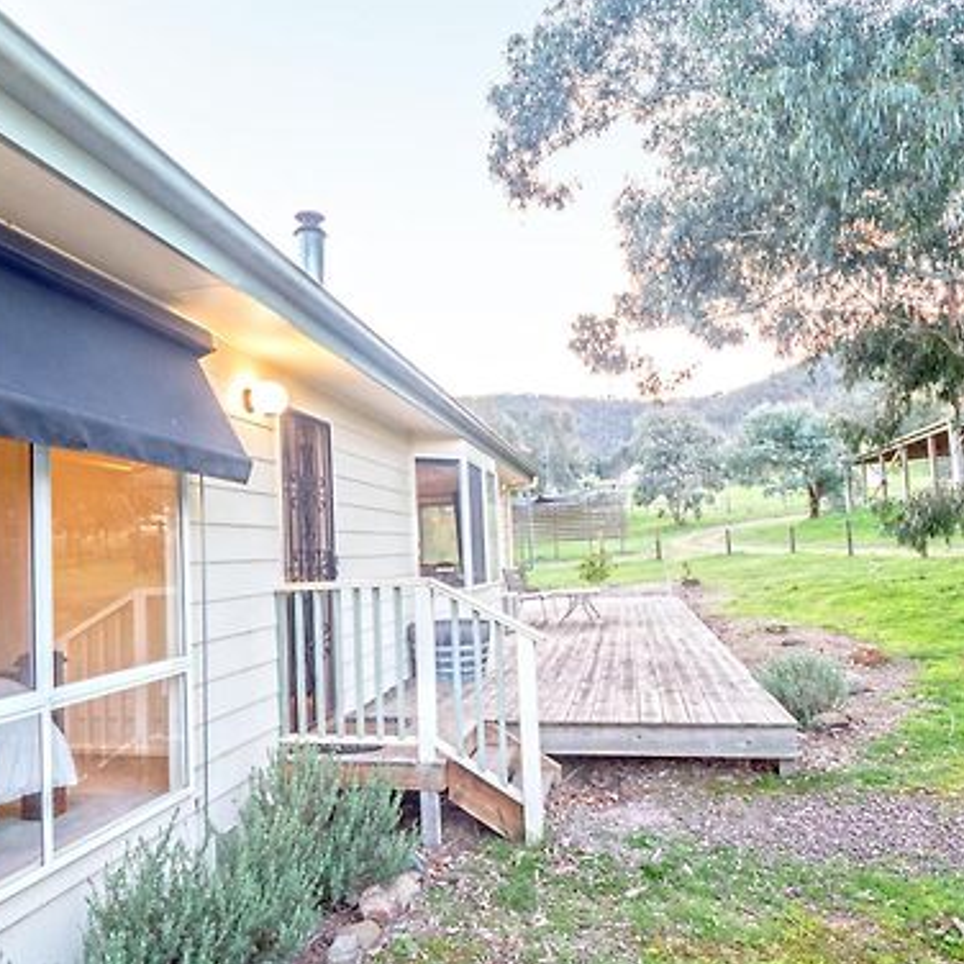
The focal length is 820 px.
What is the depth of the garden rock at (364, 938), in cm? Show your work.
Endpoints: (348, 925), (376, 948)
Real size ≈ 14.8 cm
Size in pixels = √((376 - 348)² + (948 - 925)²) = 36 px
Depth = focal length · real size / size in pixels = 820 · 14.8 / 36 = 337.1 cm
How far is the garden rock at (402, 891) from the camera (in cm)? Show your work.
Endpoints: (404, 872), (404, 911)
Real size ≈ 17.5 cm
Size in pixels = 911 - 872 = 39 px
Depth = focal length · real size / size in pixels = 820 · 17.5 / 39 = 367.9 cm
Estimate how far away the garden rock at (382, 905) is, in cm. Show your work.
Endpoints: (358, 909), (401, 910)
Real size ≈ 18.6 cm
Size in pixels = √((401 - 358)² + (910 - 909)²) = 43 px
Depth = focal length · real size / size in pixels = 820 · 18.6 / 43 = 354.7 cm
